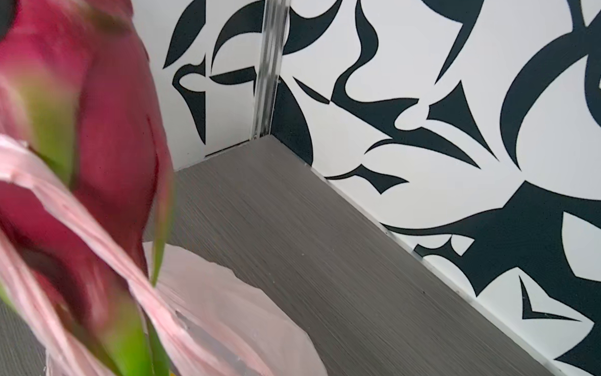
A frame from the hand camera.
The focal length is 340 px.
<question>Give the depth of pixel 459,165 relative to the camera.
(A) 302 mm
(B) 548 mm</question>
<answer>(B)</answer>
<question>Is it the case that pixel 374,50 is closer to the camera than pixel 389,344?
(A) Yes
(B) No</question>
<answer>(B)</answer>
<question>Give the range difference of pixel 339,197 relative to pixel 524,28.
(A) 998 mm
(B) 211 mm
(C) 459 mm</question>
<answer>(B)</answer>
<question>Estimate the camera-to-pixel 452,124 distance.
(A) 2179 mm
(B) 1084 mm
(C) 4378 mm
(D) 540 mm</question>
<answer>(D)</answer>
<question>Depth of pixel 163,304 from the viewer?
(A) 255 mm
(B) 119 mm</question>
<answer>(B)</answer>
